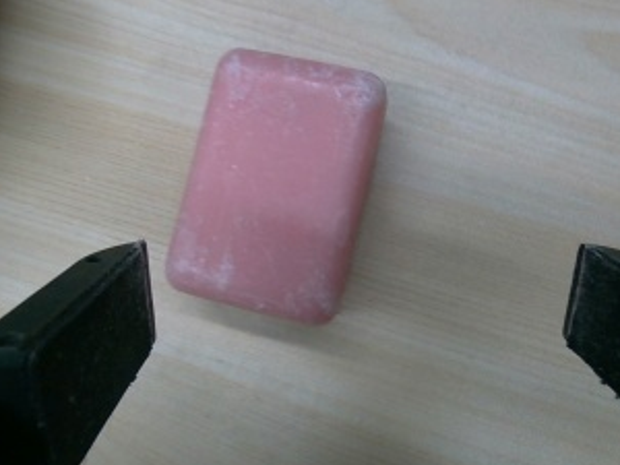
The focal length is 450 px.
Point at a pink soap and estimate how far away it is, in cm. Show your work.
Pixel: (280, 187)
Edges: (246, 308), (309, 60)
Size in the image = √((309 - 246)² + (308 - 60)²) = 256 px
Physical size ≈ 7.5 cm
Depth = focal length · physical size / size in the image = 450 · 7.5 / 256 = 13.2 cm
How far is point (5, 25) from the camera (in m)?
0.178
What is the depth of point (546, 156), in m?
0.150
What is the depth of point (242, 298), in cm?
12.9
